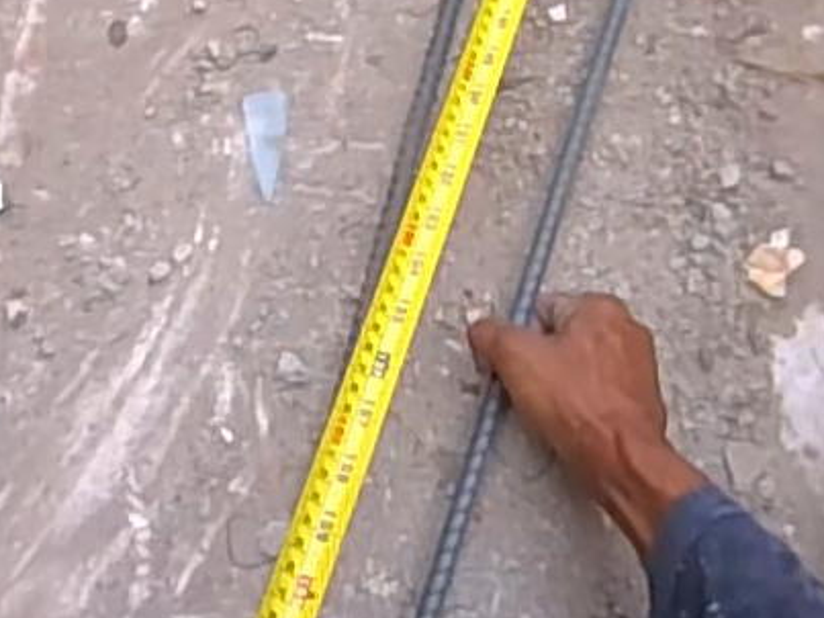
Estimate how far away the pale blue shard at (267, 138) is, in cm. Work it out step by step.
Endpoints: (263, 90), (269, 200)
Physical size ≈ 6.6 cm
Size in the image = √((269 - 263)² + (200 - 90)²) = 110 px
Focal length ≈ 1190 px
Depth = focal length · physical size / size in the image = 1190 · 6.6 / 110 = 71.4 cm
